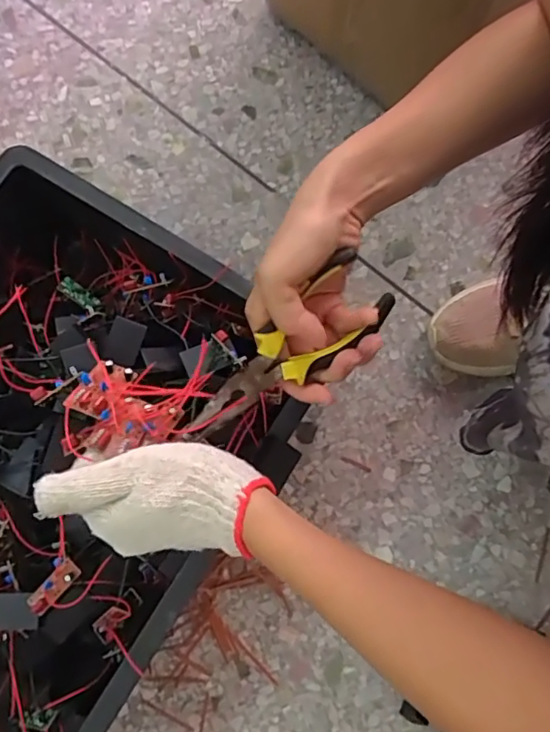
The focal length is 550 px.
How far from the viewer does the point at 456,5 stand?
0.502 metres

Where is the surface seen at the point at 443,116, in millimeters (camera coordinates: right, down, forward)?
(114, -169, 374)

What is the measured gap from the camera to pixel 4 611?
1.525ft

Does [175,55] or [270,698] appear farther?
[175,55]

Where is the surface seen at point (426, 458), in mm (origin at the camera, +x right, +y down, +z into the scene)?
(171, 104, 623)

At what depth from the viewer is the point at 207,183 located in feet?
2.247

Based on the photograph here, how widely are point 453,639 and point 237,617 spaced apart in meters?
0.373

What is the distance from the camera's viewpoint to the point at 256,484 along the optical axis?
332 millimetres

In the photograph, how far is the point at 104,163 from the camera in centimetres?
69.0

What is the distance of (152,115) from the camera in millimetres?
705

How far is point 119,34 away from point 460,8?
1.466ft

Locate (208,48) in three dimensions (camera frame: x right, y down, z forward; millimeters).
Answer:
(-87, -416, 723)

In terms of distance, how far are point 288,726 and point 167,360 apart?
40.0cm

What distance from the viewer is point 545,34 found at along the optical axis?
364 millimetres

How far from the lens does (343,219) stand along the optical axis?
0.359 metres

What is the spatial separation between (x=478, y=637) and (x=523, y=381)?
0.421 ft

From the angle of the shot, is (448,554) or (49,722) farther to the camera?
(448,554)

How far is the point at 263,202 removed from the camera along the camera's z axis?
2.234ft

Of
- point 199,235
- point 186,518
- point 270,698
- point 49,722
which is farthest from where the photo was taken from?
point 199,235

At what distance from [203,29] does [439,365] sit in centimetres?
53.3

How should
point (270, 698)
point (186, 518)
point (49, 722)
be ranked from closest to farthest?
point (186, 518) → point (49, 722) → point (270, 698)

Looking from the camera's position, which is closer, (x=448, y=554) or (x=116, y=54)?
(x=448, y=554)

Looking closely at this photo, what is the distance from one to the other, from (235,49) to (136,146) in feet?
0.609
